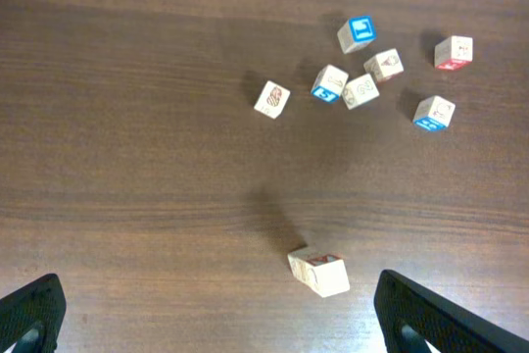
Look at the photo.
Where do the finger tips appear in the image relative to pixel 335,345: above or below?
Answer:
above
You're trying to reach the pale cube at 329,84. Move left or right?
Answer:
right
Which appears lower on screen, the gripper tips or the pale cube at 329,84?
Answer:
the gripper tips
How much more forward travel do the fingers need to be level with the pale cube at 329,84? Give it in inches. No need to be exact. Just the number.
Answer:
13
